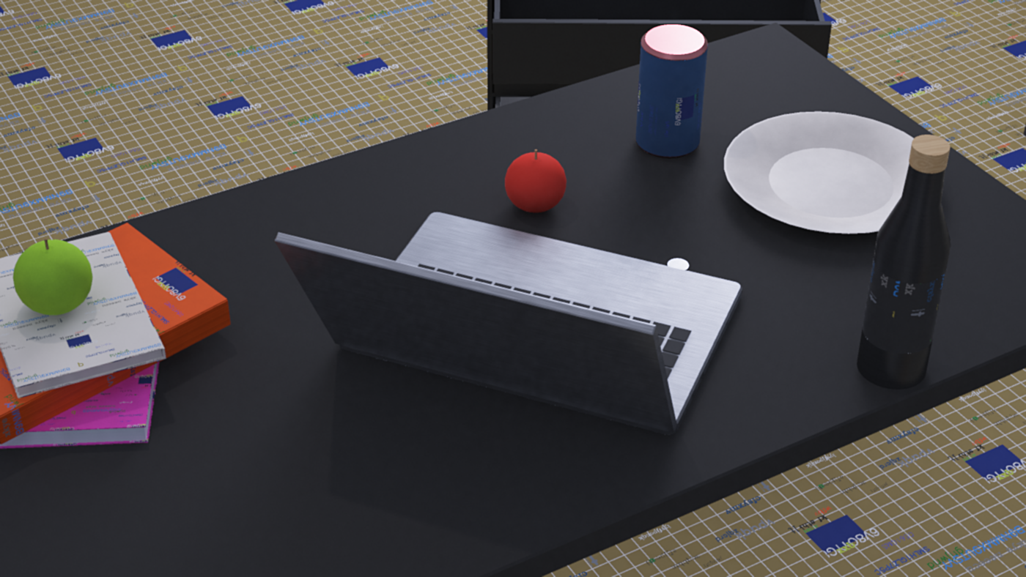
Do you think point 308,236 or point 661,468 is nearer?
point 661,468

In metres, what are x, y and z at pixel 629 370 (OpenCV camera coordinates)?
(0.090, 0.064, 1.386)

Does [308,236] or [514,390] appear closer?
[514,390]

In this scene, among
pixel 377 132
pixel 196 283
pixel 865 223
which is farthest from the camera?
pixel 377 132

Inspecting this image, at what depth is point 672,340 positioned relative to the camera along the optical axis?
5.120 feet

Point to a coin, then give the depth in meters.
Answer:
(678, 263), 1.667 meters

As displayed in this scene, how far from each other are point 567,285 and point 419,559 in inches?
13.83

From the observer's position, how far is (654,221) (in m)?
1.725

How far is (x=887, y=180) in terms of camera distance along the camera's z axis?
177.5cm

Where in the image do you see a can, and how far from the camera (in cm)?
(670, 91), 175.9 cm

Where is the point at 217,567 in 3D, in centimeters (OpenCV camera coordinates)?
(-22.6, 21.4, 136.3)

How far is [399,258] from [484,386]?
0.620 feet

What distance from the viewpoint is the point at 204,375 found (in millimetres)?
1541

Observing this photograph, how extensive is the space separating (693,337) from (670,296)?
0.061 metres

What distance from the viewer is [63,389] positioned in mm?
1464

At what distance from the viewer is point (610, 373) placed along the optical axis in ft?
4.605

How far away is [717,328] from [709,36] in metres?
1.229

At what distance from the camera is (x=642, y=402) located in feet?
4.714

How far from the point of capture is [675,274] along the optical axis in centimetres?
163.8
